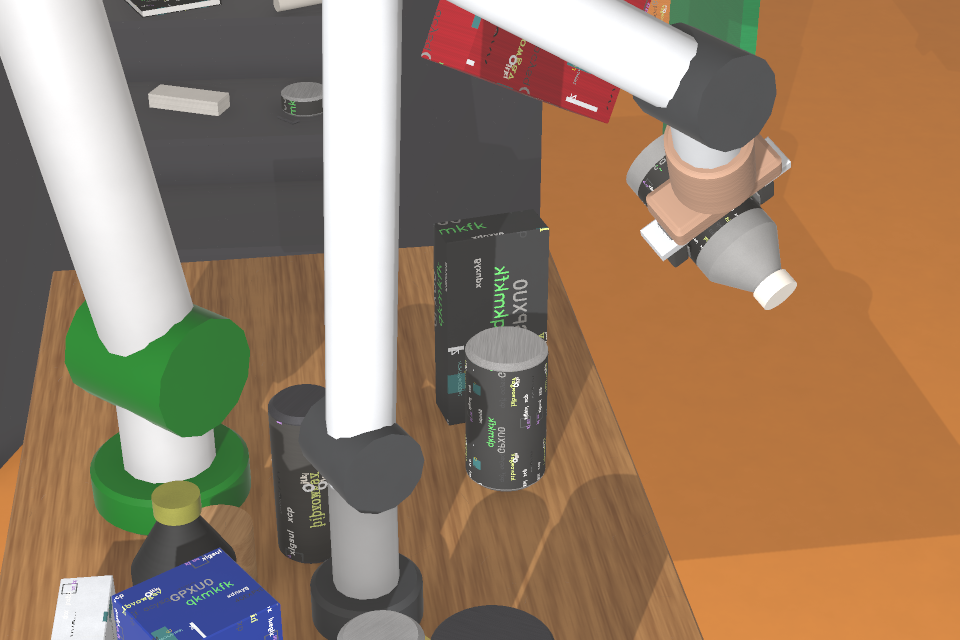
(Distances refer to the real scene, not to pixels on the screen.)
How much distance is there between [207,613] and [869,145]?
3.142 meters

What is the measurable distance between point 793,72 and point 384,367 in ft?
10.912

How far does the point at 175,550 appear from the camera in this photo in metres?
1.011

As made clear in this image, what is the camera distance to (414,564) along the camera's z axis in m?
1.188

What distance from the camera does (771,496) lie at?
2598 mm

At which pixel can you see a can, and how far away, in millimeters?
[297,479], 1197 millimeters

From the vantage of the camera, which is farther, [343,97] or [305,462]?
[305,462]

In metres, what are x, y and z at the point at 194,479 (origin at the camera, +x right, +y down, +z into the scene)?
(-0.225, 0.125, 1.276)

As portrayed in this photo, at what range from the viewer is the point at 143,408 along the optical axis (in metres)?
1.215

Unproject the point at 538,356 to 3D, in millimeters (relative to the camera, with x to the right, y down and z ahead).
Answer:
(46, 29, 1271)

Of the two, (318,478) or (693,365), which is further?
(693,365)

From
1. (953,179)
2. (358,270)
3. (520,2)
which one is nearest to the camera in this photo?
(520,2)

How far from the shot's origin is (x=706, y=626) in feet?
7.631

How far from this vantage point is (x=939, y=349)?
2994 mm

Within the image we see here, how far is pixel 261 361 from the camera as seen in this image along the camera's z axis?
1.497 metres

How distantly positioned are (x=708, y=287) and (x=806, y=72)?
122.1 cm

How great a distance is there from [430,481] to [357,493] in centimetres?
25.3

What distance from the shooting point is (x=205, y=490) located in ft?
4.145
